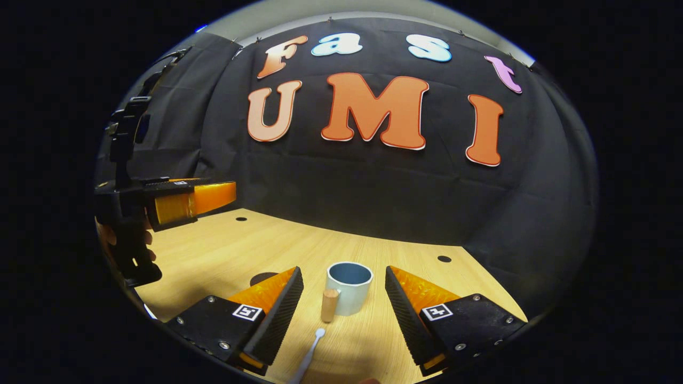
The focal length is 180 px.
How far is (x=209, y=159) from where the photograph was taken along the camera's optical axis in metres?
0.66

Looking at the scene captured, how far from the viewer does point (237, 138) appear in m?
0.72

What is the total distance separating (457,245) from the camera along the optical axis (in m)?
0.59

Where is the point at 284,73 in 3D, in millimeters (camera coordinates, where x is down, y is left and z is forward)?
(-712, 296, 604)

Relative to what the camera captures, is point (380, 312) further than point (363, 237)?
No

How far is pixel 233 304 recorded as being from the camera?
6.1 centimetres

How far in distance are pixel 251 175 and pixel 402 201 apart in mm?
734

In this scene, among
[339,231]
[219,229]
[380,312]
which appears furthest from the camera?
[339,231]

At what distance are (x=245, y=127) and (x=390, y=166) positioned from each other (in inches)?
30.38

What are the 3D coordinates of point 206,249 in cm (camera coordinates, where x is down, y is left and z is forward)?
(18.2, 41.4, 36.9)

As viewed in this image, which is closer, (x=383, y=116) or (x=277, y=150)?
(x=383, y=116)

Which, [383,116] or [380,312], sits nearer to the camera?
[380,312]

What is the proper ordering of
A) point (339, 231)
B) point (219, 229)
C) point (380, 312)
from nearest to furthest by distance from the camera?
1. point (380, 312)
2. point (219, 229)
3. point (339, 231)

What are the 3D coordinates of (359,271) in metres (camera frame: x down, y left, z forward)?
(0.159, -0.031, 0.291)

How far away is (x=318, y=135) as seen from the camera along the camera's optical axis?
0.64 meters

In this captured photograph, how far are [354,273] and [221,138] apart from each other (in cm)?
92.6

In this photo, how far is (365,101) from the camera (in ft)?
1.81

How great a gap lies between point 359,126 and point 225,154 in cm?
67.8

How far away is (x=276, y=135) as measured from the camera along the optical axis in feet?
2.28

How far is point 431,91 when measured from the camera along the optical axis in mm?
464

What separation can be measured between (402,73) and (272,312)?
797 millimetres

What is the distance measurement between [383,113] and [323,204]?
0.48m

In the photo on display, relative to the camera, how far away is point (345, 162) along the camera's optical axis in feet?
2.11
